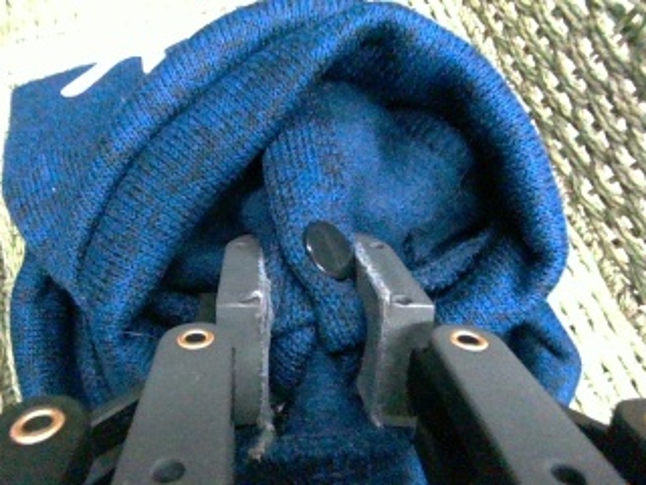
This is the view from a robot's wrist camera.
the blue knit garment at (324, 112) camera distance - 0.091 meters
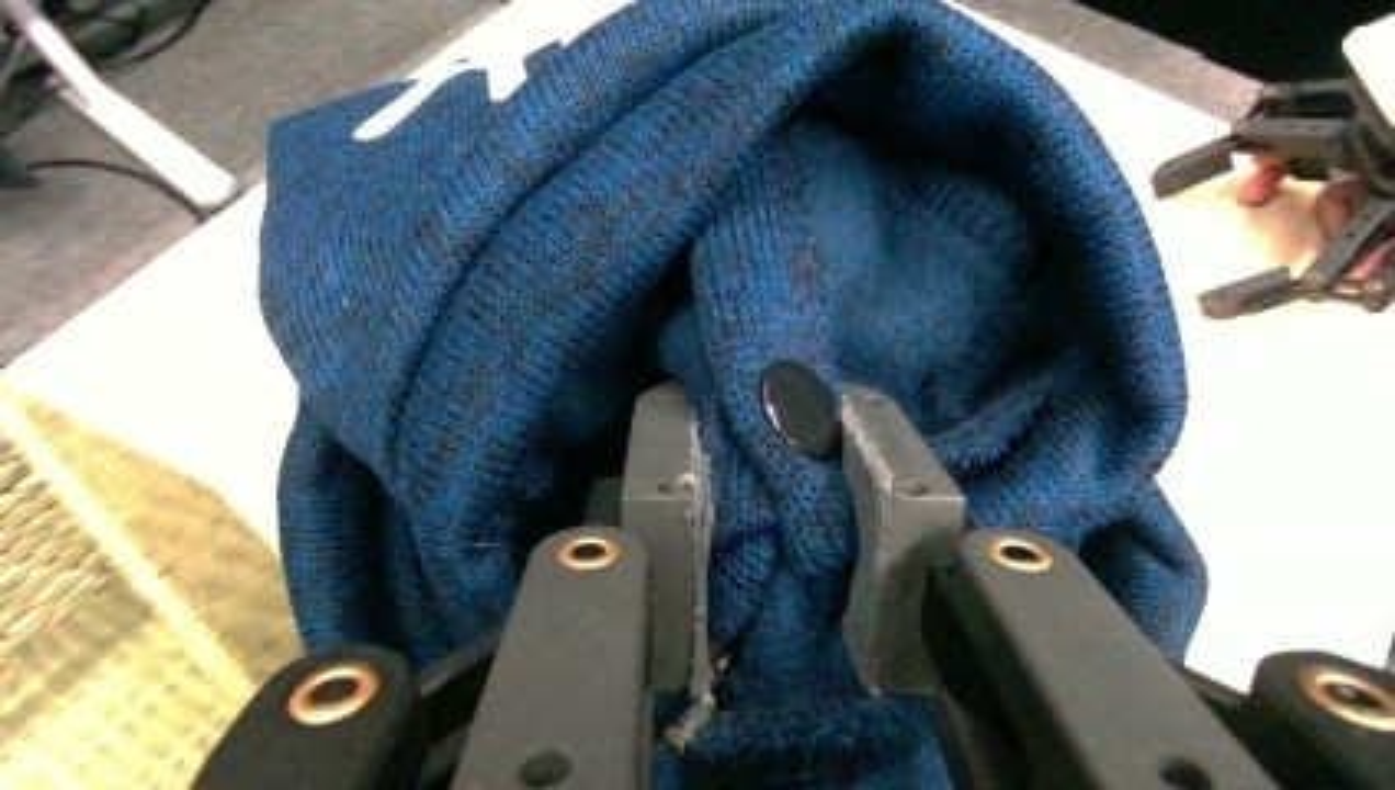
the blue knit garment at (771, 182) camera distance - 0.092 meters
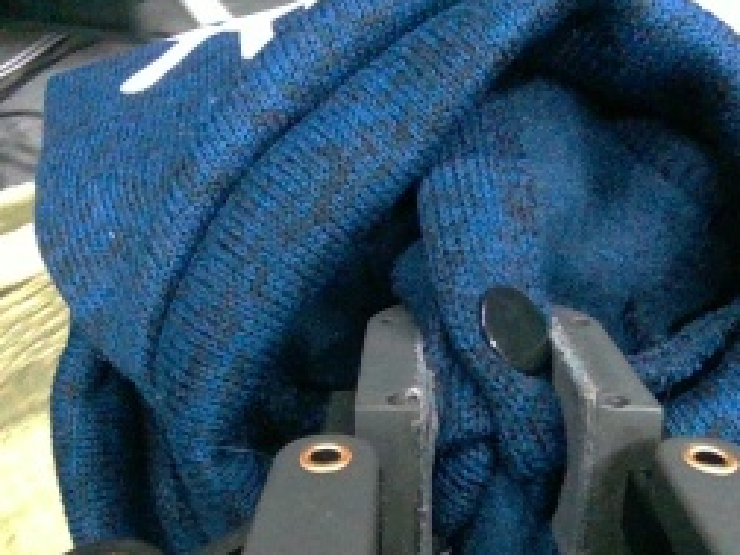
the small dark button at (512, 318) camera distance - 0.089 meters
